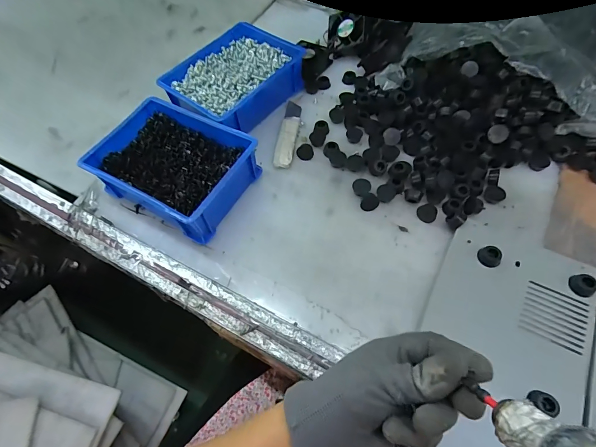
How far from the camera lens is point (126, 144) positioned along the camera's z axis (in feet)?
1.572

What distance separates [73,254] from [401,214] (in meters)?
1.222

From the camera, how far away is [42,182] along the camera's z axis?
52.2 centimetres

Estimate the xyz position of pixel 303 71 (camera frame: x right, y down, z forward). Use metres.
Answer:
(0.010, -0.259, 0.570)

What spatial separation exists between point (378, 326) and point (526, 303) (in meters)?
0.159

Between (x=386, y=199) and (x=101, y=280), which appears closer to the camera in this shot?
(x=386, y=199)

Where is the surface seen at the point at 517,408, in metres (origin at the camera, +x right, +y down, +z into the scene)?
(0.110, 0.092, 0.167)

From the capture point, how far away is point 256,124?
53.0 centimetres

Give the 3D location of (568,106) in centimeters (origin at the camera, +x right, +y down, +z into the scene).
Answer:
(35.3, -15.2, 43.8)

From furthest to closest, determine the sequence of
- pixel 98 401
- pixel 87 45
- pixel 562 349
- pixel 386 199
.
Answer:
pixel 98 401 > pixel 87 45 > pixel 386 199 > pixel 562 349

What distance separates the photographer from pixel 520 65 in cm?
42.7

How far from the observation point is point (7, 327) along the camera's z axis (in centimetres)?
90.3

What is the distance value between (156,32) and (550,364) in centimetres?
82.3

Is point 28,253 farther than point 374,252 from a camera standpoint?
Yes

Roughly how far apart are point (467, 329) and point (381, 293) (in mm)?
94

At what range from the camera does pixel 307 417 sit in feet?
0.767

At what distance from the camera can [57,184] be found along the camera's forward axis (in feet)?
1.693

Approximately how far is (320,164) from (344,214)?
8.9 centimetres

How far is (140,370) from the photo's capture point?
0.920 meters

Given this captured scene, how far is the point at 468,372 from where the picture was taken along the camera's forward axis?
220 mm

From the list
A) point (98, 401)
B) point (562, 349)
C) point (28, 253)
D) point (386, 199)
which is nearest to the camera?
point (562, 349)

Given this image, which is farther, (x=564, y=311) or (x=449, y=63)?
(x=449, y=63)

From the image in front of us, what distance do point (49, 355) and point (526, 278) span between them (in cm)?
108.5
